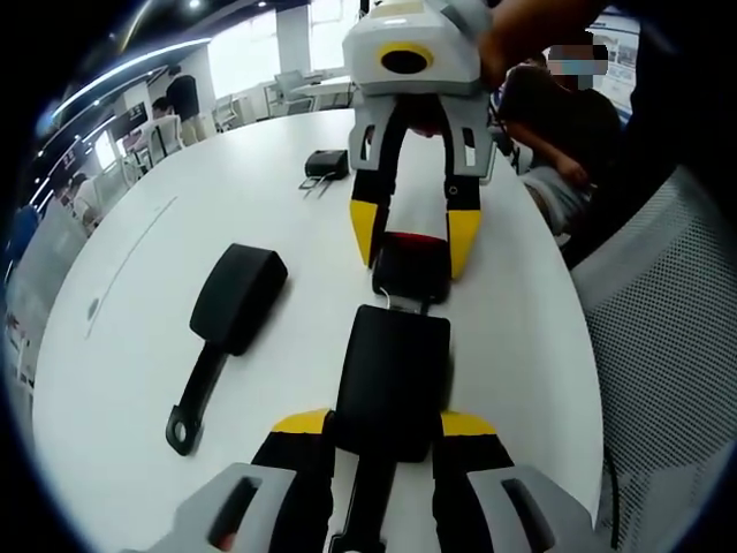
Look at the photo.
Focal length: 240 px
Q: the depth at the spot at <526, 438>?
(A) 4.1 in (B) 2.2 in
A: (A) 4.1 in
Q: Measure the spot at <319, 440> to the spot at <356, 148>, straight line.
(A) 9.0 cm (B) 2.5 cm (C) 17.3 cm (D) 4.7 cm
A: (C) 17.3 cm
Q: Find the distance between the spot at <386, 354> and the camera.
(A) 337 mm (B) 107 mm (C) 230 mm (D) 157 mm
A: (B) 107 mm
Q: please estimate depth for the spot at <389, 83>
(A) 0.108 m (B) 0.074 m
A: (A) 0.108 m
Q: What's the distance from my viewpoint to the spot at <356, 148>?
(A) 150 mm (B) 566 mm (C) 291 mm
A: (A) 150 mm
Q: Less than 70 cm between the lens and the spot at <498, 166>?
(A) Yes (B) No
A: (A) Yes
